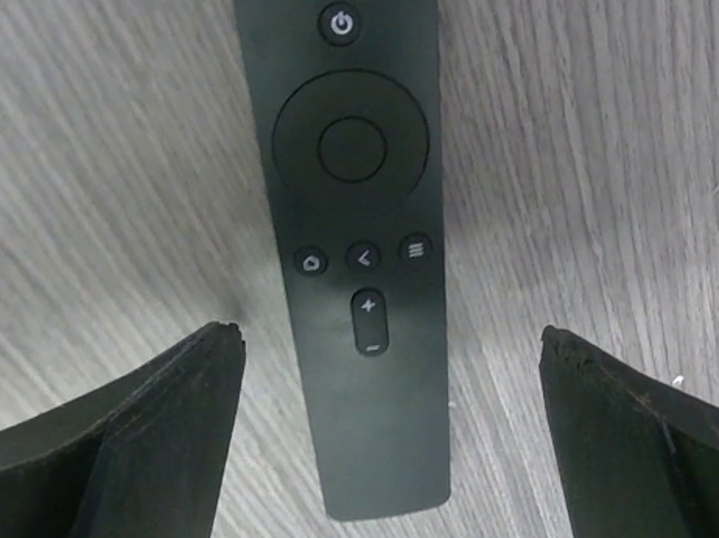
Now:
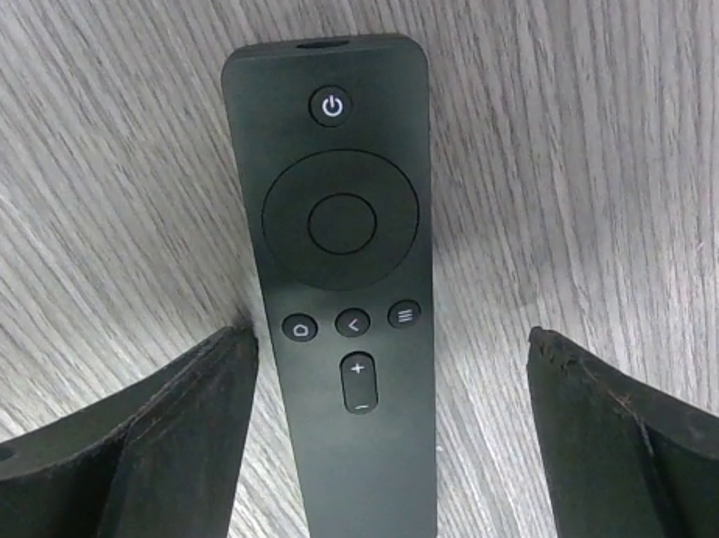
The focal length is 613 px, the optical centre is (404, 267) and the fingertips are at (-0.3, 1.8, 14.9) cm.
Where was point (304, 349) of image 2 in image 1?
[314, 284]
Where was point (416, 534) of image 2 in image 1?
[428, 490]
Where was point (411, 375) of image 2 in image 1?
[422, 316]
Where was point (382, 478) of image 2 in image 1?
[393, 428]
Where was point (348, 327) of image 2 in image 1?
[358, 261]
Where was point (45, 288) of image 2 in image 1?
[60, 222]
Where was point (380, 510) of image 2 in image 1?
[392, 465]
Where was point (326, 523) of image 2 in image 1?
[337, 477]
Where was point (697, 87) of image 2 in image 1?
[710, 19]
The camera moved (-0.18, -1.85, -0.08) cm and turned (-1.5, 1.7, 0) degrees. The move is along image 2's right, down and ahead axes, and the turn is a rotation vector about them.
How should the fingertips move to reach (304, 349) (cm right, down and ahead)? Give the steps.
Match in image 1: (314, 284)
Lens distortion: small
Without the rotation = (314, 284) rotated by (1.5, -1.7, 0) degrees = (295, 268)
Disparity in y = 268 - 349 = -81 px
Pixels from centre = 268 - 267 = 1 px
Depth = (focal length × move down - pixels from centre × move ahead) / disparity = (613 × (-1.85) - 1 × (-0.08)) / (-81) = (-1134.05 - (-0.08)) / (-81) = -1133.97 / (-81) = 14.0 cm
Right of the camera = (x - centre x) × depth / focal length = (304 - 404) × 14.0 / 613 = -2.3 cm
Down from the camera = (y - centre y) × depth / focal length = (349 - 267) × 14.0 / 613 = 1.9 cm
From the fingertips = (right, down, depth) - fingertips = (-2.3, 1.9, 14.0) - (-0.3, 1.8, 14.9) = (-2.0, 0.1, -0.9) cm
Would closing now pinch that exact spot? yes
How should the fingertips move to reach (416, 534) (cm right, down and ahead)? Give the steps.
Match in image 1: (428, 490)
Lens distortion: small
Without the rotation = (428, 490) rotated by (1.5, -1.7, 0) degrees = (410, 472)
Disparity in y = 472 - 534 = -62 px
Pixels from centre = 472 - 267 = 205 px
Depth = (focal length × move down - pixels from centre × move ahead) / disparity = (613 × (-1.85) - 205 × (-0.08)) / (-62) = (-1134.05 - (-16.4)) / (-62) = -1117.65 / (-62) = 18.0 cm
Right of the camera = (x - centre x) × depth / focal length = (416 - 404) × 18.0 / 613 = 0.4 cm
Down from the camera = (y - centre y) × depth / focal length = (534 - 267) × 18.0 / 613 = 7.8 cm
From the fingertips = (right, down, depth) - fingertips = (0.4, 7.8, 18.0) - (-0.3, 1.8, 14.9) = (0.7, 6.0, 3.1) cm
Would closing now pinch that exact spot? no
